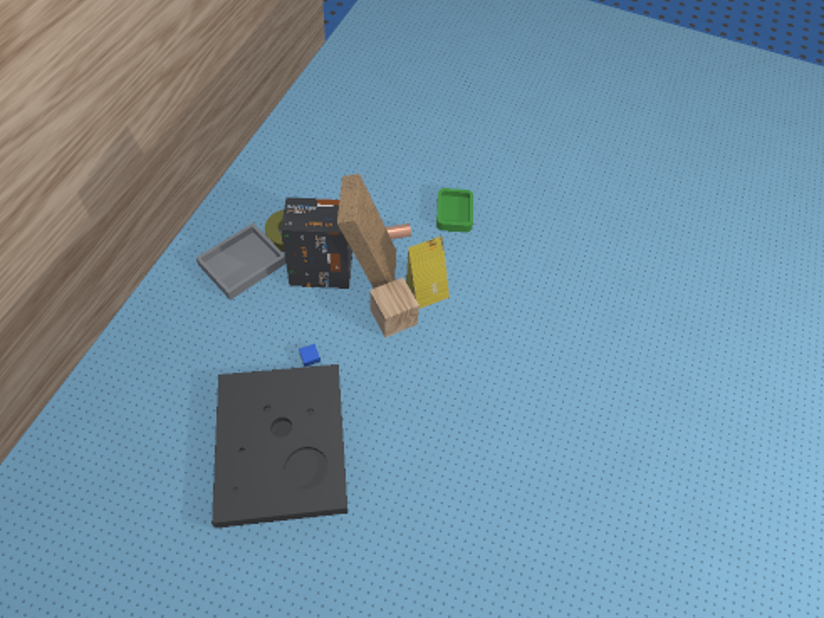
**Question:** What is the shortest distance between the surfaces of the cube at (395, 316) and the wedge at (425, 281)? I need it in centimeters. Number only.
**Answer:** 1.2

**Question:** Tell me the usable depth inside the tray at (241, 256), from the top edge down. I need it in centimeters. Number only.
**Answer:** 1.4

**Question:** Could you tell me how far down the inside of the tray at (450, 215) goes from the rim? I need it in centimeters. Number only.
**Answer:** 1.2

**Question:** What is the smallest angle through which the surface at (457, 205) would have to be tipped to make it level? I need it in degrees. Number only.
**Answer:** 1

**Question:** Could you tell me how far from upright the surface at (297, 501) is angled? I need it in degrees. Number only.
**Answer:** 90

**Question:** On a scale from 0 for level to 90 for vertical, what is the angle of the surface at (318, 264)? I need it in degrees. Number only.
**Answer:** 90

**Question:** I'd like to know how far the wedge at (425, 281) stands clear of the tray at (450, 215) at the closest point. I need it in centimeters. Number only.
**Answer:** 8.9

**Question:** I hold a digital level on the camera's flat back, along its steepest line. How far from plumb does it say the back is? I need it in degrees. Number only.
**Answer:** 58

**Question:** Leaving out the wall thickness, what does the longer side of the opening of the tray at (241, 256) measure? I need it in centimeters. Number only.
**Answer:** 9.2

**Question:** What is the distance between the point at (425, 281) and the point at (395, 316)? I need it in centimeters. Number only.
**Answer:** 7.9

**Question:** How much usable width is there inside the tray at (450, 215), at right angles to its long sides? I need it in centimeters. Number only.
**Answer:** 4.7

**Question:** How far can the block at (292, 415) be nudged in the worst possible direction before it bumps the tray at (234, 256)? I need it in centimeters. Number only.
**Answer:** 13.1

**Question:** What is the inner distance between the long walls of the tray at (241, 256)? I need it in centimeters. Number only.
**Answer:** 7.3

